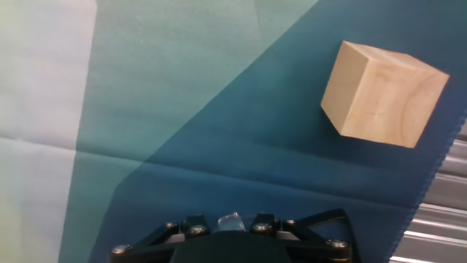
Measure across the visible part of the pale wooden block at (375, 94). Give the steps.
Actual size: about 7.9 cm
Edges: (330, 79), (430, 114)
Size in pixels = sqrt((430 - 330)^2 + (114 - 79)^2) = 106 px
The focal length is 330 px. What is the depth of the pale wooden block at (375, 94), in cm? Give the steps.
Distance = focal length * actual size / size in pixels = 330 * 7.9 / 106 = 24.6 cm
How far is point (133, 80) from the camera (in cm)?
28.4
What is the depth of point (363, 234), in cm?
36.3
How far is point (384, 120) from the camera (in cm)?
23.8
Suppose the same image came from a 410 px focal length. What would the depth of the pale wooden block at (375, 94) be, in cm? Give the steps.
Distance = focal length * actual size / size in pixels = 410 * 7.9 / 106 = 30.6 cm
